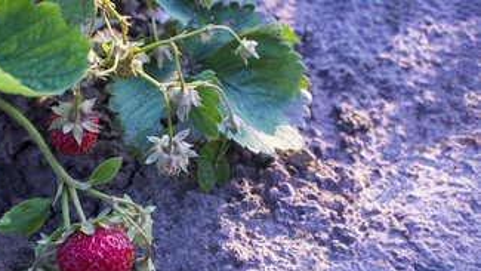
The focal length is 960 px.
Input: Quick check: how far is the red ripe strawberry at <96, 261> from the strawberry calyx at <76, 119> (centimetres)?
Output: 6.5
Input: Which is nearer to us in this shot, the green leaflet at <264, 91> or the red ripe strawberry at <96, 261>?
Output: red ripe strawberry
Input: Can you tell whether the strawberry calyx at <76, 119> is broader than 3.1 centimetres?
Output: No
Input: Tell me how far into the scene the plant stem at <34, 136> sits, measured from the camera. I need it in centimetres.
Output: 40.3
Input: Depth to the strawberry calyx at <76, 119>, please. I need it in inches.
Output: 15.6
